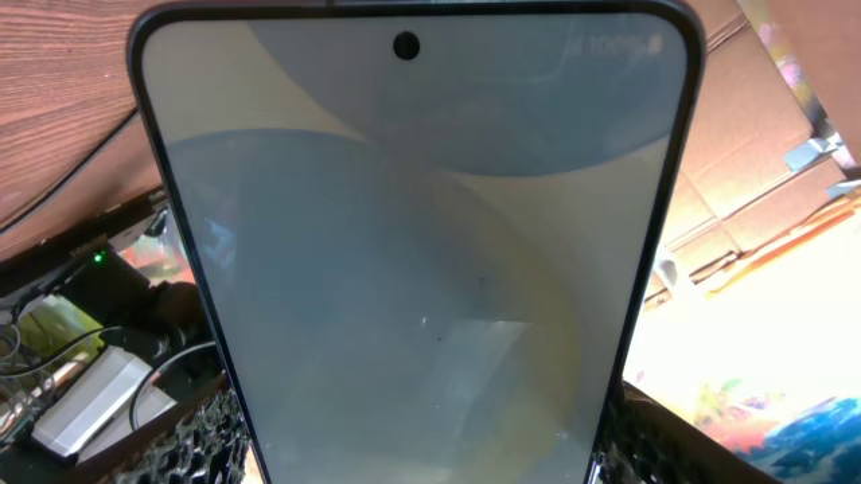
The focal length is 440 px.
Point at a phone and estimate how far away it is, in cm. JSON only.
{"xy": [420, 152], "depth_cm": 6.5}
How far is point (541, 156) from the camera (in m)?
0.064
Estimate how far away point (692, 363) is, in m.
1.071
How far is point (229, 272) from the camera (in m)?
0.075
